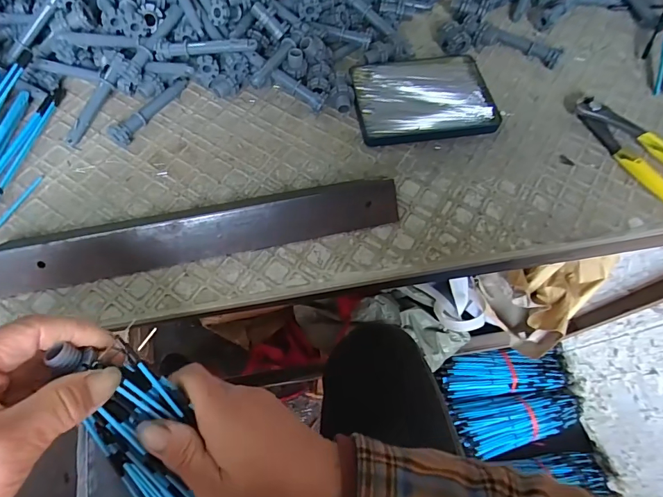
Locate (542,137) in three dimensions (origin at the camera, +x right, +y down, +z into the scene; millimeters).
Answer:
(195, -104, 394)

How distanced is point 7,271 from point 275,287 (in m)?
0.200

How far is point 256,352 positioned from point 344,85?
0.773 m

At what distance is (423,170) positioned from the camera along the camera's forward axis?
36.8 centimetres

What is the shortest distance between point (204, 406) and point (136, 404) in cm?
3.8

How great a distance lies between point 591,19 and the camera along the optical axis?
0.469 meters

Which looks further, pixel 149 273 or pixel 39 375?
pixel 149 273

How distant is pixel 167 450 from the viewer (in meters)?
0.217

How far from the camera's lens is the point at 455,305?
0.890 meters

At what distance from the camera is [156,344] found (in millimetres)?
1012

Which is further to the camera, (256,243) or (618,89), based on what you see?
(618,89)

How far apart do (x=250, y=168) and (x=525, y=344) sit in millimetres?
741

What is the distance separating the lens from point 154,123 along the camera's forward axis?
1.215ft

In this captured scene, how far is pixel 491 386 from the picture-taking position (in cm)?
95.9

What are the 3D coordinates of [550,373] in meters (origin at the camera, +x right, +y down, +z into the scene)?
(0.503, 0.291, 0.980)

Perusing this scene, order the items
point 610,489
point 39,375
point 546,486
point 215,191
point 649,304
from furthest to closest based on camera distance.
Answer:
point 610,489 > point 649,304 > point 215,191 > point 546,486 > point 39,375

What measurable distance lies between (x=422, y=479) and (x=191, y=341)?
90.4 cm

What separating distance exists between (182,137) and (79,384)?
0.818 feet

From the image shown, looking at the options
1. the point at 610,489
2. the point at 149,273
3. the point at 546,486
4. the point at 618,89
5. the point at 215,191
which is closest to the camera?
the point at 546,486

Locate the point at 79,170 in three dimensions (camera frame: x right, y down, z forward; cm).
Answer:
(-22.6, -7.0, 34.2)

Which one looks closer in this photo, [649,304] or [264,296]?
[264,296]

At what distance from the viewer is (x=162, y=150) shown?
1.173 feet

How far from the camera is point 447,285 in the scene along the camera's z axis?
0.898 metres
